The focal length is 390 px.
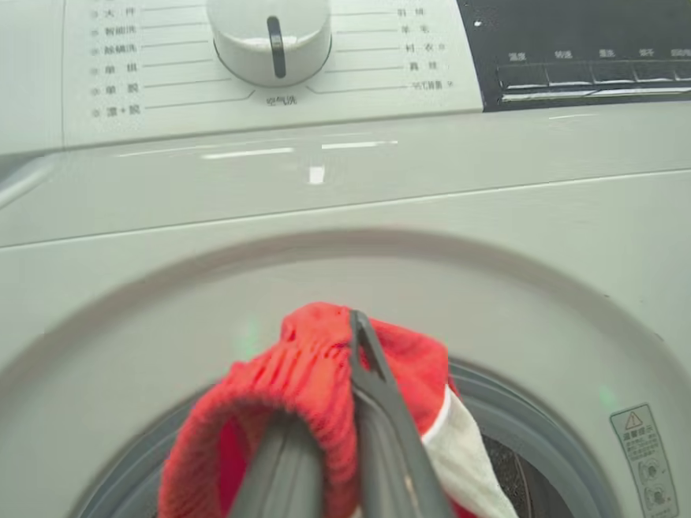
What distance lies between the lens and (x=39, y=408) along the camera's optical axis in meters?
0.17

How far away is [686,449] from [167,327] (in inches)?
10.87

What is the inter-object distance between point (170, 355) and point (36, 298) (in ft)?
0.20

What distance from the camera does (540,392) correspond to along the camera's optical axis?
0.624 ft

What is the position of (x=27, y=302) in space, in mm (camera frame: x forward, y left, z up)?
(162, 137, -19)

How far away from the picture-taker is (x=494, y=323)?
0.19 metres

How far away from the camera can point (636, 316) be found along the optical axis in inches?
7.22

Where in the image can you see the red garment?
[308,358]

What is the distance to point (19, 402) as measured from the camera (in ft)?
0.54

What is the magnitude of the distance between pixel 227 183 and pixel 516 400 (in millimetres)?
171

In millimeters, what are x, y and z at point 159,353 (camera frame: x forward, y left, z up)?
(172, 84, -43)

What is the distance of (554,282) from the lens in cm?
18.5

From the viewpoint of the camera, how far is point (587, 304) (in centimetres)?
18.5

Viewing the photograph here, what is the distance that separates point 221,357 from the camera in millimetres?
177

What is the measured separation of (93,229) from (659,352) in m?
0.28
